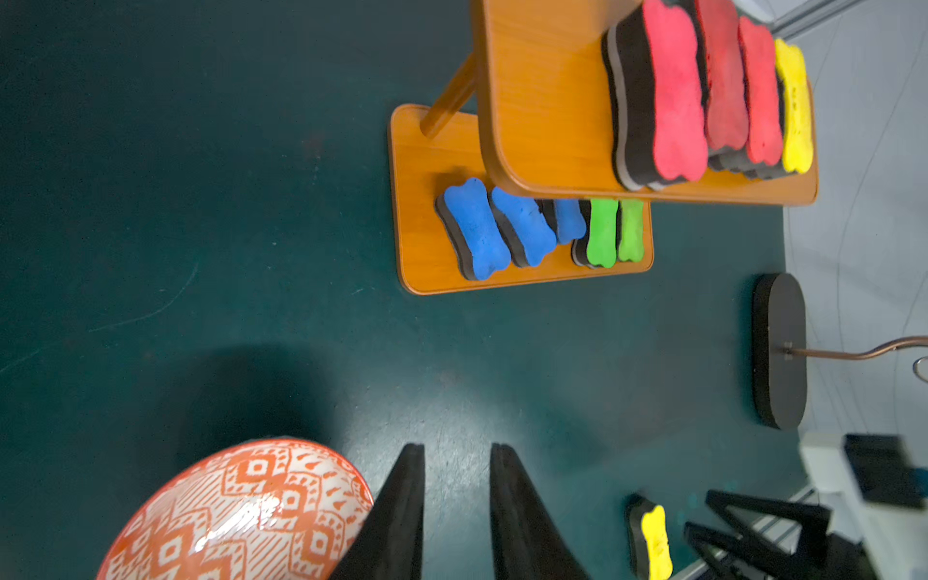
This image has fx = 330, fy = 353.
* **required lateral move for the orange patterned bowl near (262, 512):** Left
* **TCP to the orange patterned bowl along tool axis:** 5.2 cm
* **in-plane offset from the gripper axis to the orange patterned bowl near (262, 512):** Left: 11.7 cm / down: 11.4 cm
